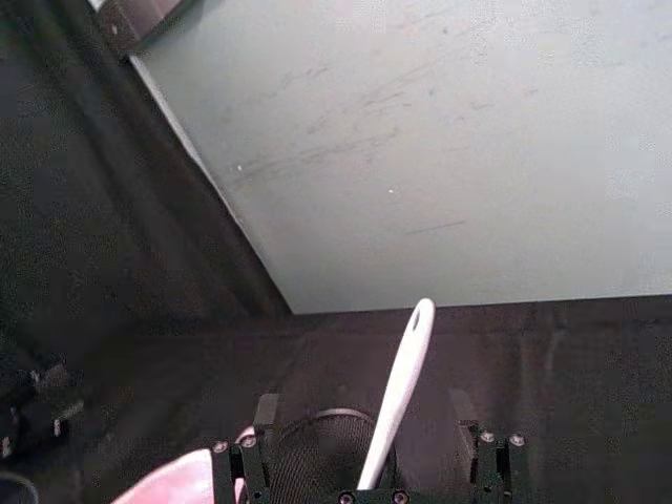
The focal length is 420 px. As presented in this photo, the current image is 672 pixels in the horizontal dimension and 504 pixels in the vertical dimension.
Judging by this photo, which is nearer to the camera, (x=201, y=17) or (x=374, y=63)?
(x=374, y=63)

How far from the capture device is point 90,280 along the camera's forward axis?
87.3 centimetres

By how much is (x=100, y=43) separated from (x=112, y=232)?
381 millimetres

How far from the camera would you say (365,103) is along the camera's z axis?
693mm

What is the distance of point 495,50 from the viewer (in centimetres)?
56.5

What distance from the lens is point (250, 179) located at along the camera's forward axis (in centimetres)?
91.3

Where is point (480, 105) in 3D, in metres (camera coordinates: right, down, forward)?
(0.216, -0.220, 0.614)

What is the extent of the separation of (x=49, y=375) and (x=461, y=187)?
0.64 metres

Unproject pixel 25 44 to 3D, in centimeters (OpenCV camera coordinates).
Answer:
(-57.9, -38.9, 76.7)

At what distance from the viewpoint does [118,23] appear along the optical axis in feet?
2.58

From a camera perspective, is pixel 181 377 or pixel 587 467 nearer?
pixel 587 467

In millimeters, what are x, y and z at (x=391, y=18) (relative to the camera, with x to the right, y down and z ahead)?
(82, -343, 601)

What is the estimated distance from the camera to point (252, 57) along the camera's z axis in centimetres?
74.0

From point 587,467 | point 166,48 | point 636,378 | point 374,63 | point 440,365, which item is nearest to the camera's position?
point 587,467

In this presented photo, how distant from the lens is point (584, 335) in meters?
0.34

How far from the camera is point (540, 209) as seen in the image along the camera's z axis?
0.66 m

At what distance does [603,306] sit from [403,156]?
43.5 cm

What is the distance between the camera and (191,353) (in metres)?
0.64

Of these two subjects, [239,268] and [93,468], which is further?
[239,268]

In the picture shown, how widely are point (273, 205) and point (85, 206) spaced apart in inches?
15.27

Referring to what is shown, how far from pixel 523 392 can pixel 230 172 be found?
77.7 centimetres

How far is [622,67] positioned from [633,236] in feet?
0.82

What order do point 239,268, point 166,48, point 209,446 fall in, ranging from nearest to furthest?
point 209,446 < point 166,48 < point 239,268
